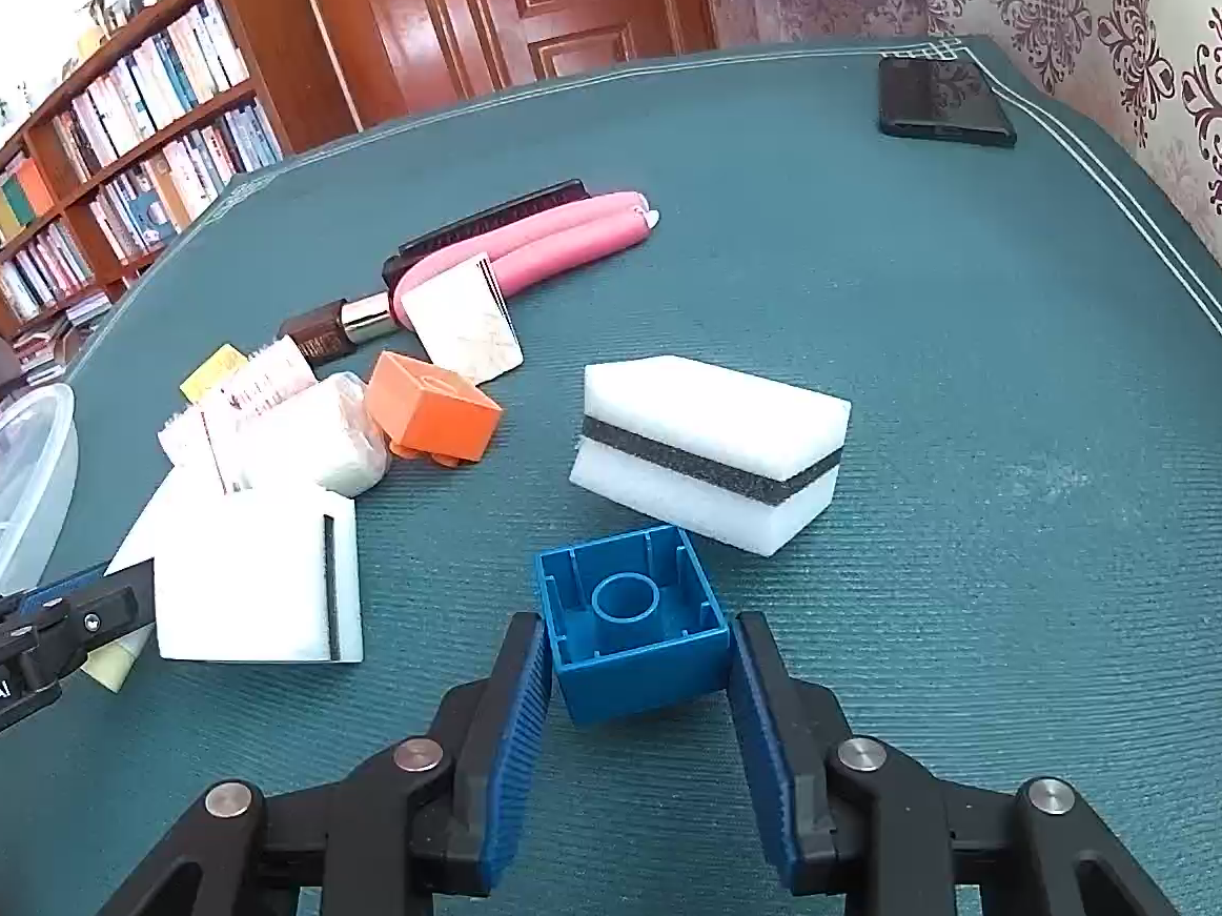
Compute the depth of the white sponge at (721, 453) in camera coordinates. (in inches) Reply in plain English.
Looking through the camera, the white sponge at (721, 453) is about 4.9 in away.
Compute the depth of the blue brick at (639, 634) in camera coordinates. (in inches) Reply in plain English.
Looking through the camera, the blue brick at (639, 634) is about 4.5 in away.
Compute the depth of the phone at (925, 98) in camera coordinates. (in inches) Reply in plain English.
Looking through the camera, the phone at (925, 98) is about 12.4 in away.
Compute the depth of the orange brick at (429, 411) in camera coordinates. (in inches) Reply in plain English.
Looking through the camera, the orange brick at (429, 411) is about 7.1 in away.
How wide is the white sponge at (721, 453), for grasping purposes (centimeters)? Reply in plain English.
The white sponge at (721, 453) is roughly 3.6 cm across.
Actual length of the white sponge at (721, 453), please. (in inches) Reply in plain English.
The object referred to as the white sponge at (721, 453) is roughly 2.2 in long.
